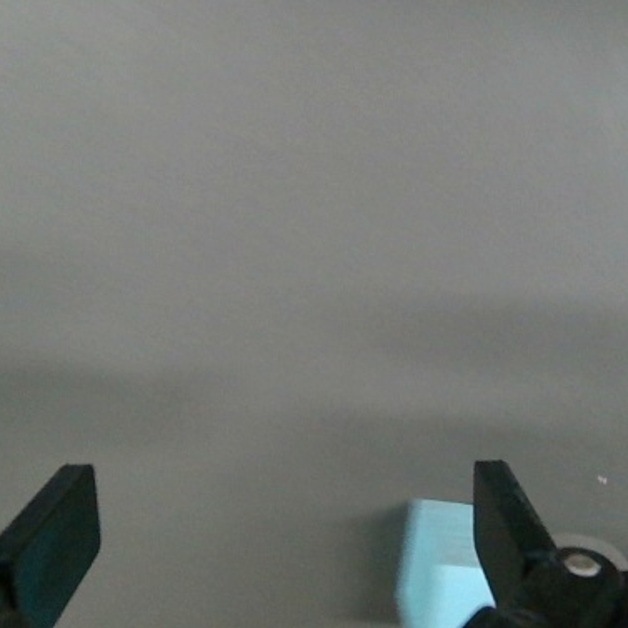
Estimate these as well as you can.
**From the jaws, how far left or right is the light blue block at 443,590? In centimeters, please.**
right 6.2

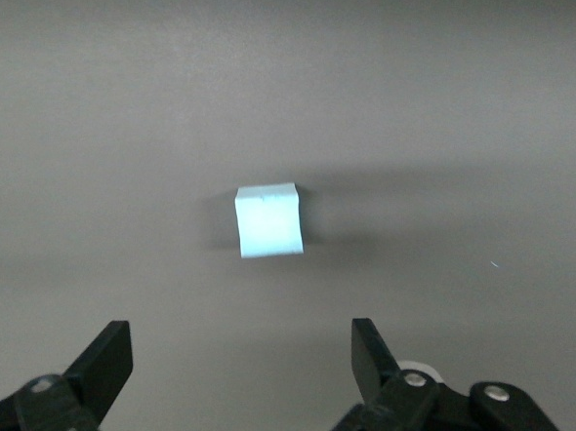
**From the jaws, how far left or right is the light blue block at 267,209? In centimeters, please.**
right 1.0

